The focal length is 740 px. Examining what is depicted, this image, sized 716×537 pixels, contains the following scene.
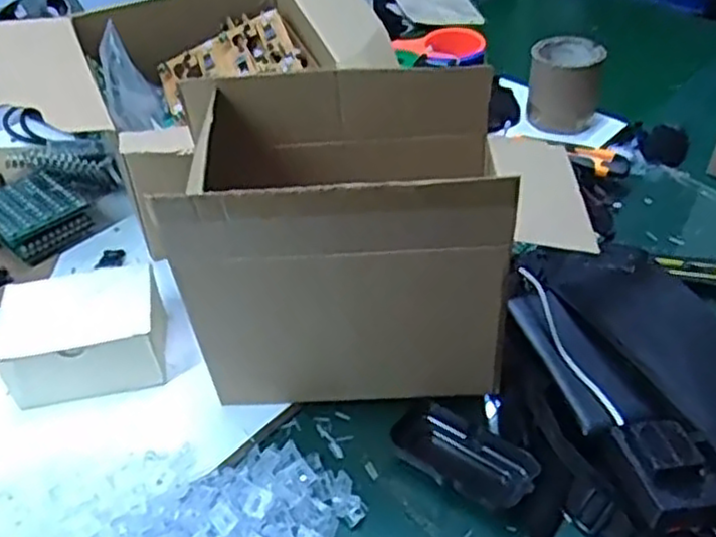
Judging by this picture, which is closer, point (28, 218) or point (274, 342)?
point (274, 342)

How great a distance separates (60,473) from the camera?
525 mm

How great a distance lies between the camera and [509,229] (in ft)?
1.506

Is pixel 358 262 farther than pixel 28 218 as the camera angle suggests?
No

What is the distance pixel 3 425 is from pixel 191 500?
0.187 meters

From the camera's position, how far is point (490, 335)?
1.762ft

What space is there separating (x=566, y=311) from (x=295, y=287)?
26.9cm

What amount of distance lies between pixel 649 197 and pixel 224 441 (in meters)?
0.528

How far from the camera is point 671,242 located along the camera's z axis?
2.530 feet

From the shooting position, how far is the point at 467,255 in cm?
47.5

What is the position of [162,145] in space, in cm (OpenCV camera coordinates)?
(-15.3, -9.6, 57.9)

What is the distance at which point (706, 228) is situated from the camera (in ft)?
2.659

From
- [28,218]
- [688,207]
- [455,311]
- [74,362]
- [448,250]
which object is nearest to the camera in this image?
[448,250]

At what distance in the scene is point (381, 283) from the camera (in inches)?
19.49

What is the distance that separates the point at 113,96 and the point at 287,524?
1.313 ft

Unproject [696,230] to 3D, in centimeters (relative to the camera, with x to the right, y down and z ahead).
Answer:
(37.2, -4.2, 81.5)

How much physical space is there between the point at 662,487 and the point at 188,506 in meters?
0.327

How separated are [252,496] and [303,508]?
0.037 m

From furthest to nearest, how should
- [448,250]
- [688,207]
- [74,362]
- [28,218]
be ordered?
[688,207], [28,218], [74,362], [448,250]

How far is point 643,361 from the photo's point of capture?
0.585m

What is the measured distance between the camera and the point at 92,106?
24.79 inches

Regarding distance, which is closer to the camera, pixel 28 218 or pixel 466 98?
pixel 466 98

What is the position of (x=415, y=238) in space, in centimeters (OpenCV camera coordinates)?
(3.6, -1.9, 46.4)
